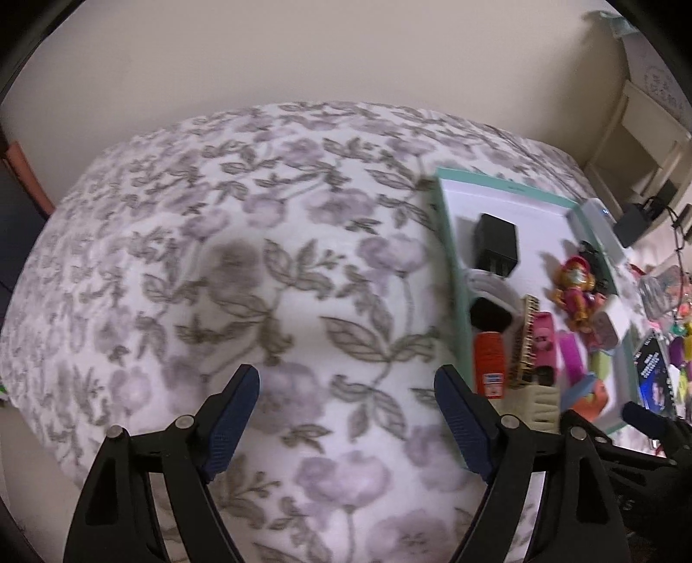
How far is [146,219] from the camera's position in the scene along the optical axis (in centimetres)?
28.1

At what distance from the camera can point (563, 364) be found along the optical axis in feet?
0.610

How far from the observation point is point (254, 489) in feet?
0.500

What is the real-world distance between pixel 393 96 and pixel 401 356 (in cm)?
46.9

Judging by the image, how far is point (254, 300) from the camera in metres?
0.224

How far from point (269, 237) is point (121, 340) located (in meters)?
0.198

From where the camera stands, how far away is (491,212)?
0.880 feet

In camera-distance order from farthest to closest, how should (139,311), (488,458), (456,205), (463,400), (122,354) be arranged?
1. (456,205)
2. (139,311)
3. (122,354)
4. (463,400)
5. (488,458)

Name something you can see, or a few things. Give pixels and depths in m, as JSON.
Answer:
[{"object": "tray", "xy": [533, 205], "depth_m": 0.276}]

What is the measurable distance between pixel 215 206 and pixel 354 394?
0.860 feet

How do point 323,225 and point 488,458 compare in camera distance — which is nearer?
point 488,458

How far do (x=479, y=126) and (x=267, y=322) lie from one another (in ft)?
1.639

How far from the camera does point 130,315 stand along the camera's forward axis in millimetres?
216

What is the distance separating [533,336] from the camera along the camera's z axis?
0.517ft

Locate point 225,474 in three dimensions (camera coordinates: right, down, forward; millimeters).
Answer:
(-92, 136, 157)

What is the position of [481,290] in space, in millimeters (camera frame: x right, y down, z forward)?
(115, -6, 204)

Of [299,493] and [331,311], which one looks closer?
[299,493]

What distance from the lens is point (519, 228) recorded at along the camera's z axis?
258 mm
